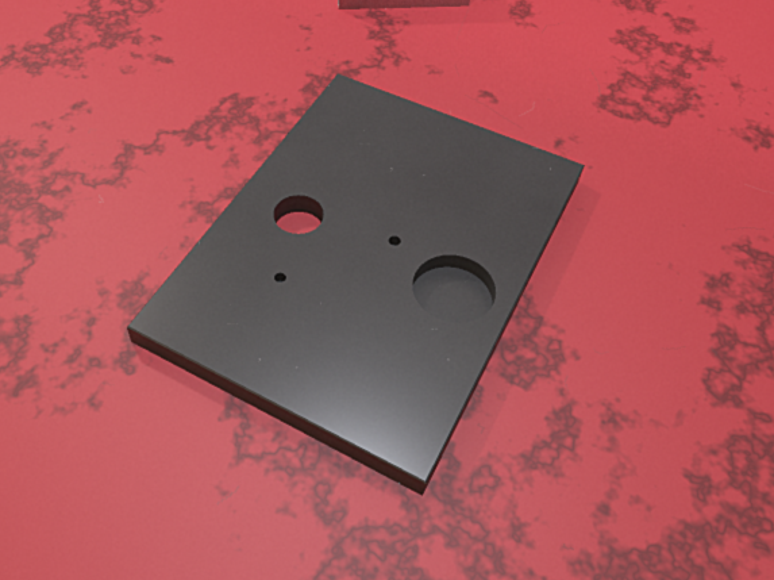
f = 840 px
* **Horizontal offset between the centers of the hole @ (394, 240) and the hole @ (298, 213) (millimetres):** 37
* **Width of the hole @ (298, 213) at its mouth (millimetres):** 19
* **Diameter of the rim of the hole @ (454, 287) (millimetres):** 29
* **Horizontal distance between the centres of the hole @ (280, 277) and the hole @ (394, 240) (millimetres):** 44
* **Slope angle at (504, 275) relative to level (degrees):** 0
